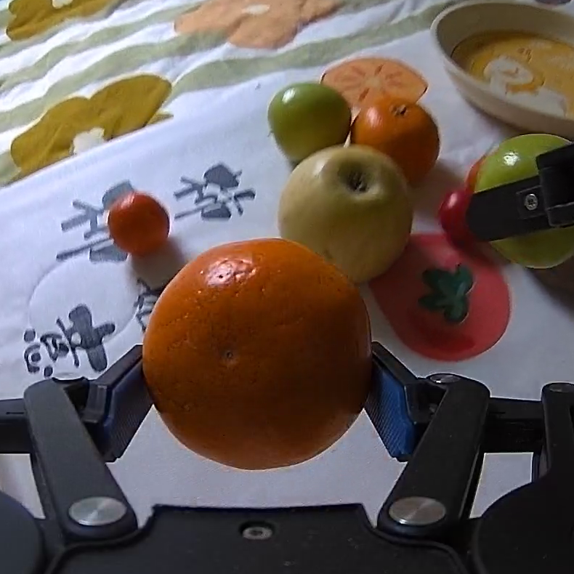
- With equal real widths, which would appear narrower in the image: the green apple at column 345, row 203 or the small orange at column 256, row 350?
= the green apple
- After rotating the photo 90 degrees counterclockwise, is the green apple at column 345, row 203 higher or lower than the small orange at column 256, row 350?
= higher
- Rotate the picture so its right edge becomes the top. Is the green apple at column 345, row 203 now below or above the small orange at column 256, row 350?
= above
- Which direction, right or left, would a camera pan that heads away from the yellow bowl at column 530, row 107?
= left
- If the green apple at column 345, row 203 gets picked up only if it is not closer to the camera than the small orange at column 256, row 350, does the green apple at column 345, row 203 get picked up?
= yes
